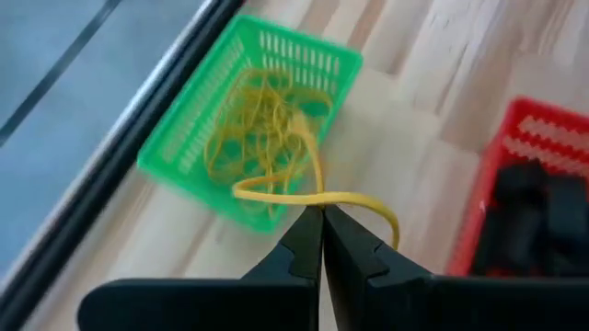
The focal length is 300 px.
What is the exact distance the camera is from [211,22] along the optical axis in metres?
0.300

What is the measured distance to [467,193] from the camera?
23.9 centimetres

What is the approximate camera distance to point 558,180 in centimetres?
20.8

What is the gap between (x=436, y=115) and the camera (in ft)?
0.861

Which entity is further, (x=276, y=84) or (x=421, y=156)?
(x=276, y=84)

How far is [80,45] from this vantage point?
1494 mm

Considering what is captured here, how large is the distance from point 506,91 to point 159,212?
1.066 ft

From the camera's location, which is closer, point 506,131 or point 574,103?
point 506,131

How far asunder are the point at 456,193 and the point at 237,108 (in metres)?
0.199

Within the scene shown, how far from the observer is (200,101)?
9.49 inches

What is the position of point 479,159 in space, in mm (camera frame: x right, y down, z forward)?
(153, -7, 247)

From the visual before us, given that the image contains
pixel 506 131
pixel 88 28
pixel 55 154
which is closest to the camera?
pixel 506 131

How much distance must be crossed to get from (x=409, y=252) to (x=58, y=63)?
6.131 feet

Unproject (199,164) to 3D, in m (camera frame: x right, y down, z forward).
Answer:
(-0.085, -0.004, 0.261)

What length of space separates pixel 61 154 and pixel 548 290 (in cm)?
165.6

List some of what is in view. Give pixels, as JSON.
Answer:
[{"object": "yellow band", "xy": [317, 195]}]

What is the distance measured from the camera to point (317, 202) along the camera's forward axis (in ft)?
0.379

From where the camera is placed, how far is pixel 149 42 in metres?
1.451
